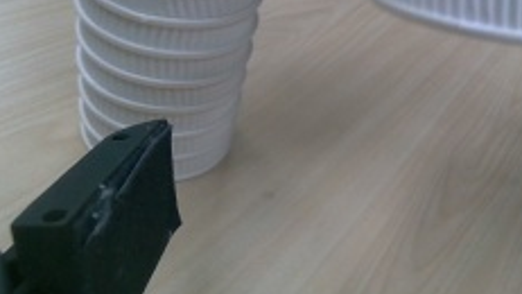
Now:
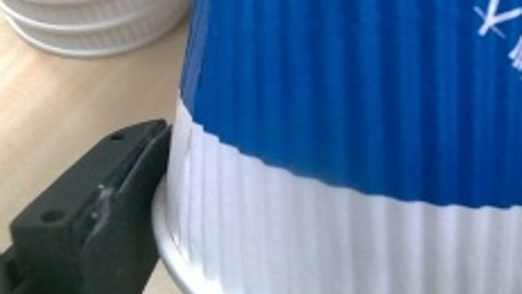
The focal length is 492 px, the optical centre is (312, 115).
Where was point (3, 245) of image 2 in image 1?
out of view
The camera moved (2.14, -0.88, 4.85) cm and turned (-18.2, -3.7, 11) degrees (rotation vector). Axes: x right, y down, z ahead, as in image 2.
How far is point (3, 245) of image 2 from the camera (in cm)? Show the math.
In image 1: out of view, so can't triangulate
Depth ≈ 15.5 cm
